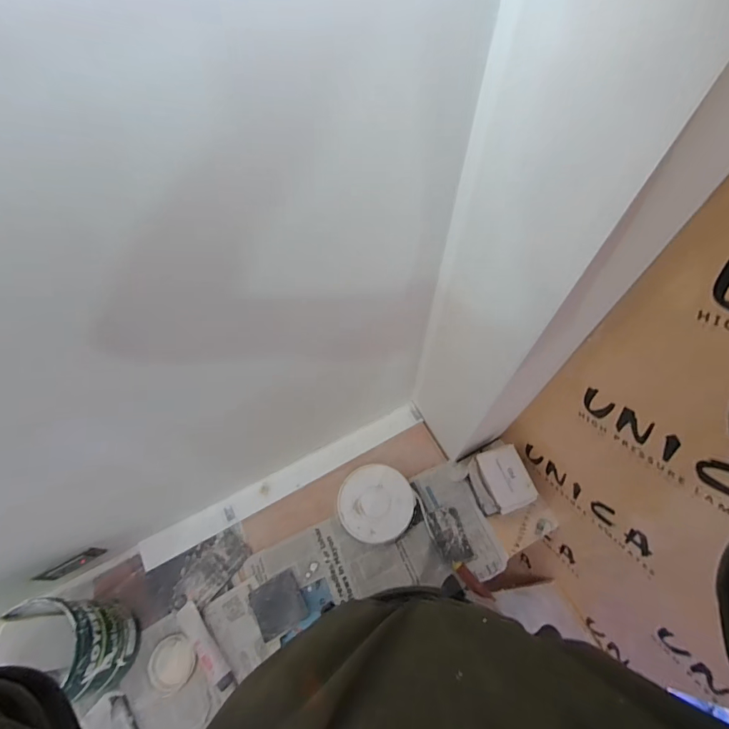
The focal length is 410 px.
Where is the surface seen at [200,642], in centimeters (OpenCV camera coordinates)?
(-33.0, 55.9, 83.4)

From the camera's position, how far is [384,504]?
94.2 centimetres

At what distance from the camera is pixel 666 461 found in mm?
586

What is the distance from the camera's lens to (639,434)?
610mm

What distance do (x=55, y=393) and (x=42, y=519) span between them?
225mm

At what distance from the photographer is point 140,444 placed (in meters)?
0.769

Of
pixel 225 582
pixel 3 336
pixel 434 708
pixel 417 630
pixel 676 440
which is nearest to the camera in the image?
pixel 434 708

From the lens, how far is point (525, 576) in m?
1.288

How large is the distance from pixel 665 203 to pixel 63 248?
0.673 meters

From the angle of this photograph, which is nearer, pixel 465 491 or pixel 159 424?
pixel 159 424

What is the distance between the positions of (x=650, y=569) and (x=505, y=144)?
75.5 cm

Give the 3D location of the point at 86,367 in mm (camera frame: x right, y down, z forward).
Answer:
(-424, 5, 630)

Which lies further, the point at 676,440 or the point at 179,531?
the point at 179,531

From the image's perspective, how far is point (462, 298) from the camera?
24.31 inches

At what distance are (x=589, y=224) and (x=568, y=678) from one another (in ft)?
1.141

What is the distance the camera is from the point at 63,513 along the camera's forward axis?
681 mm

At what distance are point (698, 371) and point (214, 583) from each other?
93.7 centimetres

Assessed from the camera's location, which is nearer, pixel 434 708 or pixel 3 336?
pixel 434 708

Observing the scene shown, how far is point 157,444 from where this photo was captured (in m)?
0.801

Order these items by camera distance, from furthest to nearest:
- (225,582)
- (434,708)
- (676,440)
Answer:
(225,582), (676,440), (434,708)

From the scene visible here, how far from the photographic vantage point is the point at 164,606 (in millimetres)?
871

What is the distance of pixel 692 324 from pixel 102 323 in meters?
0.780

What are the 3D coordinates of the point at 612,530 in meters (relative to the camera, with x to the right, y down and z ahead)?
(0.465, 0.311, 0.774)
